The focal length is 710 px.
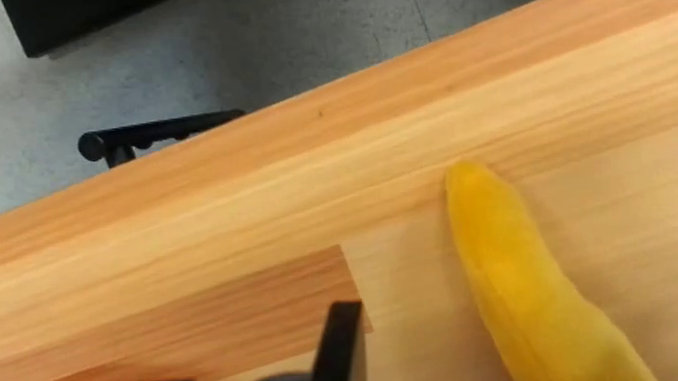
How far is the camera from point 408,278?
0.22m

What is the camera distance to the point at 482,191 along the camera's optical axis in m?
0.20

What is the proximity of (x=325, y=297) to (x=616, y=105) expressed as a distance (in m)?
0.11

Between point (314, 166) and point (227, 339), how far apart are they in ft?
0.22

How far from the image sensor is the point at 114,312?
24.8 cm

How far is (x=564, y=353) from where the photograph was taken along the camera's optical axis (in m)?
0.18

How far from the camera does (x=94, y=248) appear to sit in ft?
0.81

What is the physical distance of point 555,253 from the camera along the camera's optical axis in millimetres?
205

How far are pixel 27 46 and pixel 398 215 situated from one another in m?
0.76

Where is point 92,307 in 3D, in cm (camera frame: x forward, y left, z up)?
(25.0, 8.1, -4.0)

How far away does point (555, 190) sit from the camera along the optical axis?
0.665 feet

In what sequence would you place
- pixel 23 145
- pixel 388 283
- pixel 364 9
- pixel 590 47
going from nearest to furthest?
1. pixel 590 47
2. pixel 388 283
3. pixel 364 9
4. pixel 23 145

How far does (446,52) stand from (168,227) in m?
0.10

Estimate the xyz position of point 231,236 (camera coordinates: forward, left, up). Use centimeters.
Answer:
(23.3, 3.3, -1.5)

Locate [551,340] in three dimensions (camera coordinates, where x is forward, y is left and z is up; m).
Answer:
(0.178, -0.055, -0.039)

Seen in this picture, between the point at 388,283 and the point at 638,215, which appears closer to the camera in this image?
the point at 638,215

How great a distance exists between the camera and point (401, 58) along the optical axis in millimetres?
210

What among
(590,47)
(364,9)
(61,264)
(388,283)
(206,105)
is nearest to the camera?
(590,47)

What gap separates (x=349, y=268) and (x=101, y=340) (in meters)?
0.09

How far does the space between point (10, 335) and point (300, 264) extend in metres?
0.11

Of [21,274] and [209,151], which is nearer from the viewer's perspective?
[209,151]

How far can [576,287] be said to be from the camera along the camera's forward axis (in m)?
0.20
